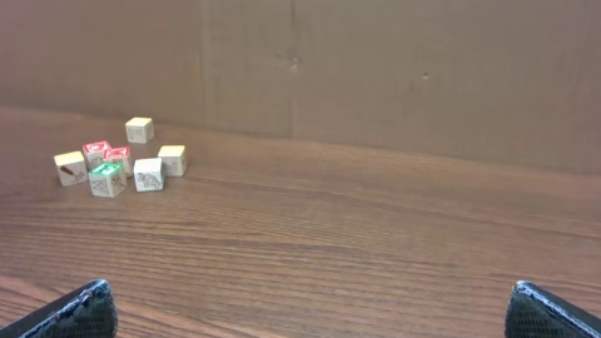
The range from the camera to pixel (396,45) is 552 mm.
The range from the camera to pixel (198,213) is 457 mm.
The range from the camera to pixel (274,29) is 584 mm.
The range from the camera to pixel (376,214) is 461 mm.
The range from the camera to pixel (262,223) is 442 mm.
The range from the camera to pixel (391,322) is 326 mm.
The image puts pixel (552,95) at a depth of 529 mm.
